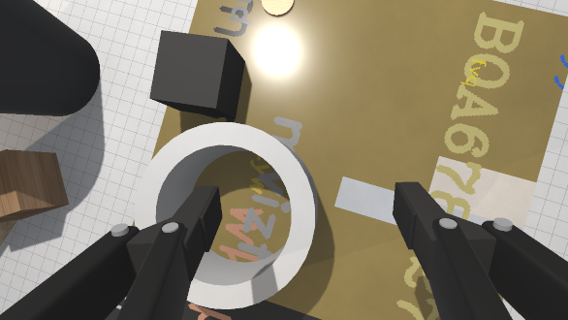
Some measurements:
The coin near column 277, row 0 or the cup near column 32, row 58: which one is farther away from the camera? coin
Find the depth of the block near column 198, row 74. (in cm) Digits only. 19.8
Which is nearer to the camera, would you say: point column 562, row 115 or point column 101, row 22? point column 562, row 115
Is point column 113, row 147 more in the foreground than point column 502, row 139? nope
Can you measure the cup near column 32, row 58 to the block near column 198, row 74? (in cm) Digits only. 8.7
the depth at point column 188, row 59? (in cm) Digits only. 19.9
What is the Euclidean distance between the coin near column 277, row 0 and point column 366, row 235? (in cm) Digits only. 16.9
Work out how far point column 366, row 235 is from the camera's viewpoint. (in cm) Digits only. 22.2
